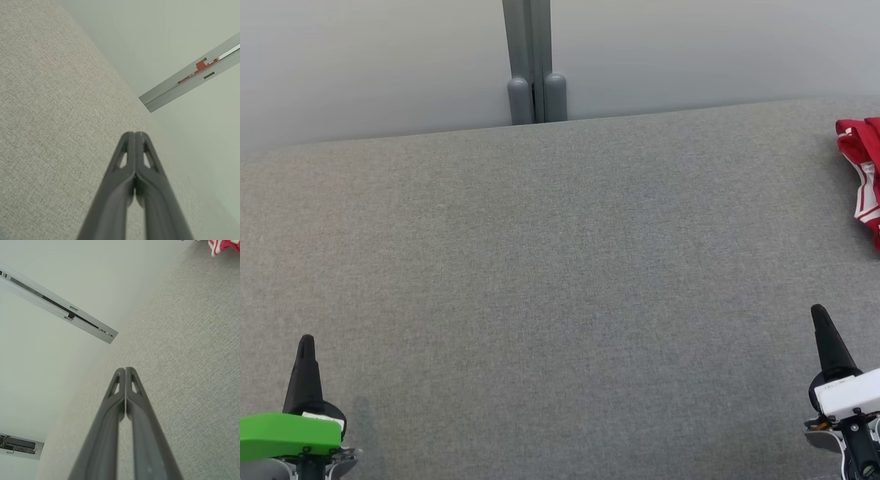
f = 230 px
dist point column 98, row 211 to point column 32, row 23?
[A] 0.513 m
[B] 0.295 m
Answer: B
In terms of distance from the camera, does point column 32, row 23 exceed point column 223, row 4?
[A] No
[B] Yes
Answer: A
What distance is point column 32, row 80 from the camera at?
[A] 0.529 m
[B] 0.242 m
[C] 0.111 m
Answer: B
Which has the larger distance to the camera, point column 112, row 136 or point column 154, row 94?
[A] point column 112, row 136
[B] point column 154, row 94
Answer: B
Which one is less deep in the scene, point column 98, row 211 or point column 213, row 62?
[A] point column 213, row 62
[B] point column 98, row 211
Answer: B
